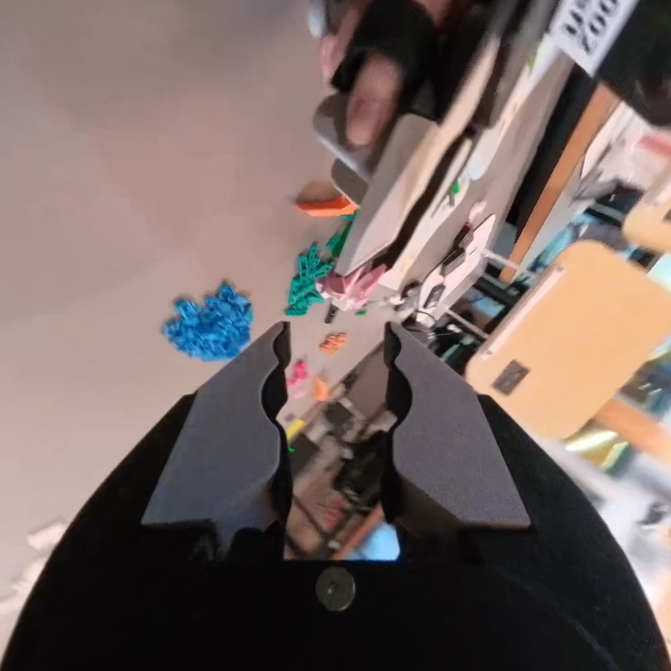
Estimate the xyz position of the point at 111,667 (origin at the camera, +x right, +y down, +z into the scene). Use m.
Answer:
(-0.028, 0.042, 0.041)

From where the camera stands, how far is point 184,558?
56 mm

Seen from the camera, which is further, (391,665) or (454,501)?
(454,501)

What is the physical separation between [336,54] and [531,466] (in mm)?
196

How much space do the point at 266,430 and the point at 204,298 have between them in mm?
233

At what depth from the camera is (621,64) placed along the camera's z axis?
0.157 meters

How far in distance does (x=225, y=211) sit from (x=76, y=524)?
0.232 m

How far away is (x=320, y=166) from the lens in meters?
0.294

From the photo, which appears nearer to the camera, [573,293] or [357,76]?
[357,76]

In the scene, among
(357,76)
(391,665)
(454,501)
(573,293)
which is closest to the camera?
(391,665)

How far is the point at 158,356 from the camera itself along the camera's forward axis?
0.945ft

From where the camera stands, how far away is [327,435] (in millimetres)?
748

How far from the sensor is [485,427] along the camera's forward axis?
0.081 metres

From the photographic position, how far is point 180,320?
0.280 meters

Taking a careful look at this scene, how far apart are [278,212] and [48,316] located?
0.582 ft

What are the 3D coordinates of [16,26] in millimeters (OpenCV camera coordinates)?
(-124, -120, 140)

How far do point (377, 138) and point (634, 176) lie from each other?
0.785 meters

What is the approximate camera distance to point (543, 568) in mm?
53

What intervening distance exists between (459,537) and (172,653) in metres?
0.048

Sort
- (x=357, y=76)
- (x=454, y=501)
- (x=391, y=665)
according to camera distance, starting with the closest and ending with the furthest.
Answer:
(x=391, y=665)
(x=454, y=501)
(x=357, y=76)

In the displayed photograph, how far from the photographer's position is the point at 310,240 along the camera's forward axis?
34.0 cm

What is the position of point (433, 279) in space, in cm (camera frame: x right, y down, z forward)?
(19.2, -10.7, 66.7)
